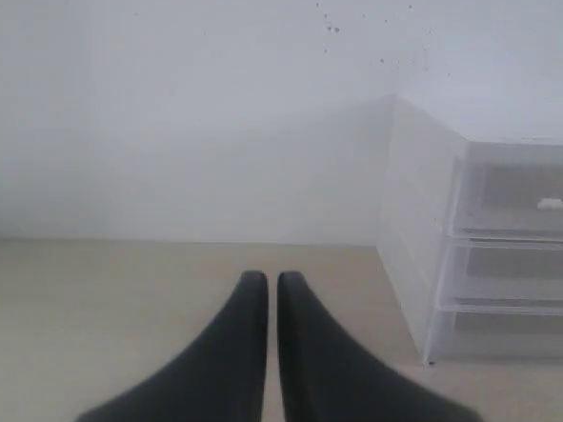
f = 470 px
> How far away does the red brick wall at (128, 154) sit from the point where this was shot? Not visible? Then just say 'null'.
null
> Does the photo show a white wall? (Y/N)
Y.
